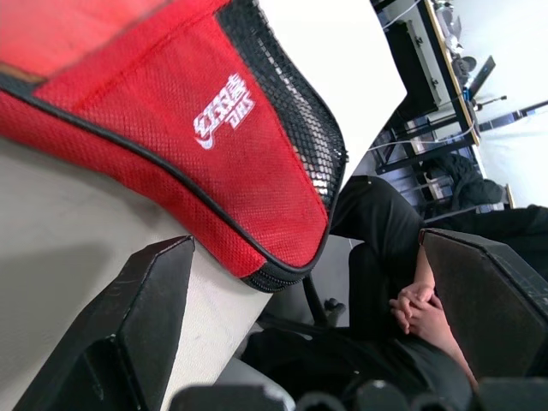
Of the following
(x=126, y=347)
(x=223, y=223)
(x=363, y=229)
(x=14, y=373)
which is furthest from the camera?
(x=363, y=229)

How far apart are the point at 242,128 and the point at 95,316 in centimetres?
10.5

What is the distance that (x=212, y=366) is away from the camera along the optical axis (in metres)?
0.135

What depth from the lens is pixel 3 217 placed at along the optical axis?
0.295ft

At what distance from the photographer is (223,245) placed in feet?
0.439

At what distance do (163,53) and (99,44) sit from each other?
0.93 inches

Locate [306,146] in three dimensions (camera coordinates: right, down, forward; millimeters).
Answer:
(18, -34, 188)

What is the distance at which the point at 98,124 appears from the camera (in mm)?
96

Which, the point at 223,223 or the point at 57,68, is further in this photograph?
the point at 223,223

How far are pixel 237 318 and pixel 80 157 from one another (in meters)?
0.092

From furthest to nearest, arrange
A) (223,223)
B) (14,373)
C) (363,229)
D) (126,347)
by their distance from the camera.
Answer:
1. (363,229)
2. (223,223)
3. (14,373)
4. (126,347)

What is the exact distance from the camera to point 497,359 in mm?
70

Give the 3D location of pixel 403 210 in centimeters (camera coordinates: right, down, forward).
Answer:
(33.6, 0.8, 87.3)

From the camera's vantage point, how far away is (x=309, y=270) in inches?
6.45

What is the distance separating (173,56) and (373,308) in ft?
2.688

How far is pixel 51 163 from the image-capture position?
0.329ft

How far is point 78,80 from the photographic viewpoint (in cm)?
9.6

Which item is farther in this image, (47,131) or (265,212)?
(265,212)

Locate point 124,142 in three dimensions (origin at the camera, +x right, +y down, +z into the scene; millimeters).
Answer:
(-45, -19, 101)

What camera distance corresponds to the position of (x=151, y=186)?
11.4cm

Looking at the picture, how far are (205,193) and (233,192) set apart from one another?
1.7cm

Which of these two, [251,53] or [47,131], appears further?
[251,53]

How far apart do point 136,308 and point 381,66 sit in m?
0.445
